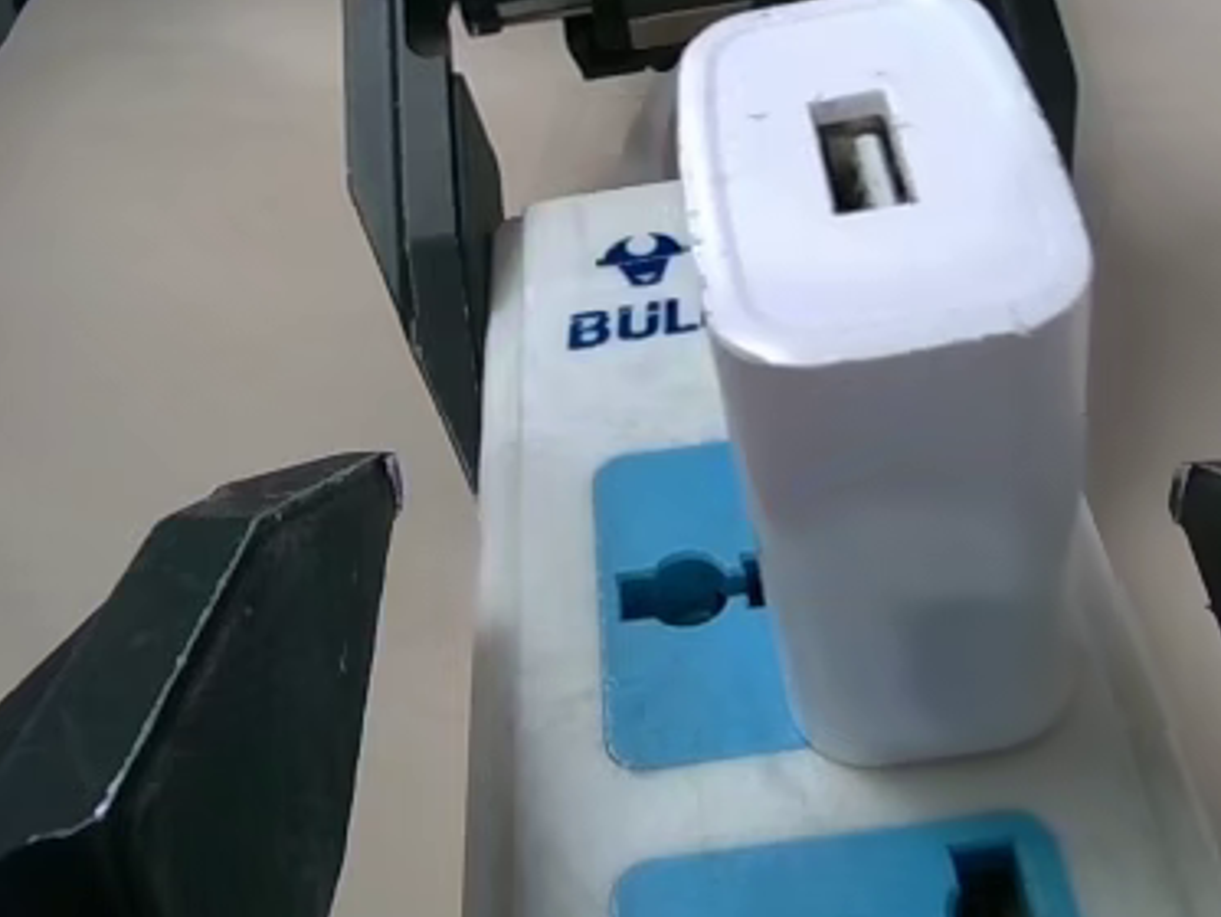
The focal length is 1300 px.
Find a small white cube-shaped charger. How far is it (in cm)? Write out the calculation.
Position in the image: (888, 397)
Edge pixels: (726, 412), (1088, 339)
Apparent span = sqrt((1088 - 726)^2 + (412 - 339)^2) = 369 px
Real span: about 2.1 cm
Distance from the camera = focal length * real span / apparent span = 1300 * 2.1 / 369 = 7.4 cm
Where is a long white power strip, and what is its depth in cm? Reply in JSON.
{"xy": [639, 659], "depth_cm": 10.5}
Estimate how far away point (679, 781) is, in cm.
9.7
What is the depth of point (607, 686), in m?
0.104
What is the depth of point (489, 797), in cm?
9.9
